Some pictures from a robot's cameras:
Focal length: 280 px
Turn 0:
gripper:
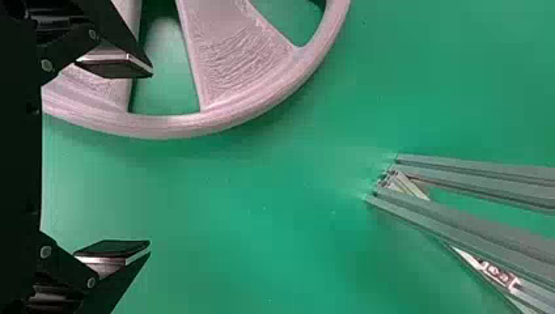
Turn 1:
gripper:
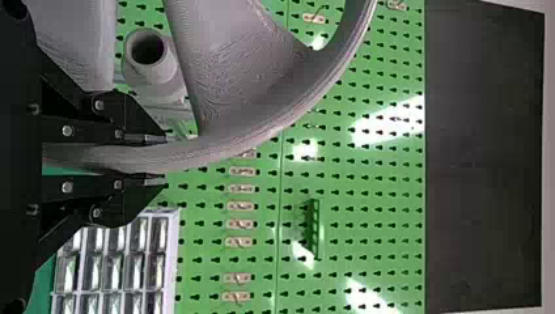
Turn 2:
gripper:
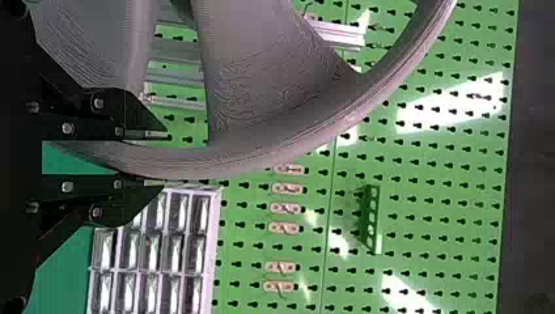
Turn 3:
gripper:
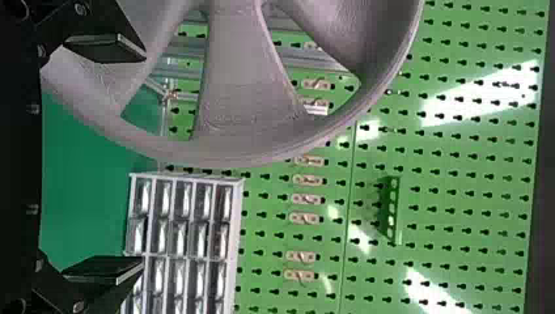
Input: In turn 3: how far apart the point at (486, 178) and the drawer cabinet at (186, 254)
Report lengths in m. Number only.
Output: 0.780
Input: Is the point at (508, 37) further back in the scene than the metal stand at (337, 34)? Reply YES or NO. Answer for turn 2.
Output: YES
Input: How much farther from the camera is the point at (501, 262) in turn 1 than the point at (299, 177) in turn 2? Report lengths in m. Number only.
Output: 0.375
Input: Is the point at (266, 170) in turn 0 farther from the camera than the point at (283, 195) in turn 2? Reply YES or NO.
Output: NO
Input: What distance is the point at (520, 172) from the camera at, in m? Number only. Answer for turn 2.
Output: 0.877
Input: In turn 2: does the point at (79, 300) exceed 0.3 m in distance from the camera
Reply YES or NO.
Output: YES
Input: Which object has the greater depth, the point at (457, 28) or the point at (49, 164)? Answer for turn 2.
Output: point at (457, 28)
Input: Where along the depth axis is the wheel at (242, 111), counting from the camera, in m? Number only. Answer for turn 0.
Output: 0.208
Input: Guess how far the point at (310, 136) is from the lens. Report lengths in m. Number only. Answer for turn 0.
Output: 0.265
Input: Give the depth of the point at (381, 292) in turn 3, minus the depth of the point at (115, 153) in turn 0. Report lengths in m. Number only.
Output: 0.521
